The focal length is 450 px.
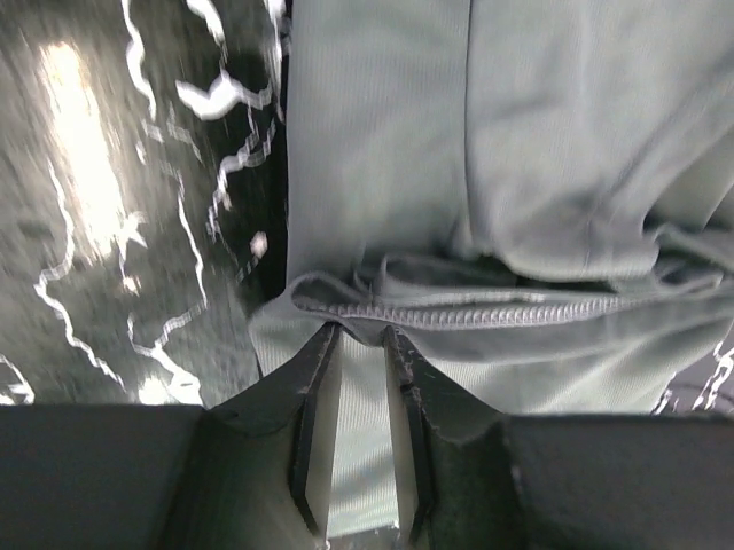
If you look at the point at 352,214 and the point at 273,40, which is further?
the point at 352,214

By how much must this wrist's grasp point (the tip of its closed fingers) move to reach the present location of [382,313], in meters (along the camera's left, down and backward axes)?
(-0.007, -0.008, -0.002)

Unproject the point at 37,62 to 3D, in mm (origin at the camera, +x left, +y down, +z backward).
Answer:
(81, -53, -108)

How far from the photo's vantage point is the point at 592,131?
14.9 centimetres

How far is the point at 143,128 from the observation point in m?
0.122

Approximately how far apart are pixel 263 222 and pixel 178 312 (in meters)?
0.044

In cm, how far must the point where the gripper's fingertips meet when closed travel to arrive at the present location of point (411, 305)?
2.1

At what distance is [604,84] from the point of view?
0.476 feet

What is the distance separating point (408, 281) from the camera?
156 mm

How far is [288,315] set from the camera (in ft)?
0.480

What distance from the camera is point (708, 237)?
19.1cm

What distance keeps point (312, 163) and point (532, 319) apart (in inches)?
4.15

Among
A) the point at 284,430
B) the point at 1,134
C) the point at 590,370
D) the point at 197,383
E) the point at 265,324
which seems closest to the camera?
the point at 284,430

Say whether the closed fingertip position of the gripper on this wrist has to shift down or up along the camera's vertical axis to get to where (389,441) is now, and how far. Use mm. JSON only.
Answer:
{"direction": "down", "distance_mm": 53}

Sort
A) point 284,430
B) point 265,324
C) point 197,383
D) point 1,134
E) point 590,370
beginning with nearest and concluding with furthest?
1. point 284,430
2. point 1,134
3. point 265,324
4. point 197,383
5. point 590,370

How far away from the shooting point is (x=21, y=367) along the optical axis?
5.80 inches

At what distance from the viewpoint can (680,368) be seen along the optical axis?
22.9 cm

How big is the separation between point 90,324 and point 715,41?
23.2 cm

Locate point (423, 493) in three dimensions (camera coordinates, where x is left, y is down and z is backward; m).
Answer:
(-0.008, 0.030, -0.062)

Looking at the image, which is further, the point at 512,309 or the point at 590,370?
the point at 590,370

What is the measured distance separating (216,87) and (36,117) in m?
0.046

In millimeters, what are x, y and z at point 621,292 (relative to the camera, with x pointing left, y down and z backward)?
(-105, 6, -185)

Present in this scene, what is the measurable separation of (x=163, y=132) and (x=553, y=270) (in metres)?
0.134

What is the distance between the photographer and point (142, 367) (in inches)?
6.37

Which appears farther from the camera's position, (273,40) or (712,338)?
(712,338)

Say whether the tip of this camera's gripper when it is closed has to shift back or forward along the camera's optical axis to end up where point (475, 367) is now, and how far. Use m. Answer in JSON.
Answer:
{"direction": "forward", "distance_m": 0.037}

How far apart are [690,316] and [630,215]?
7.9 centimetres
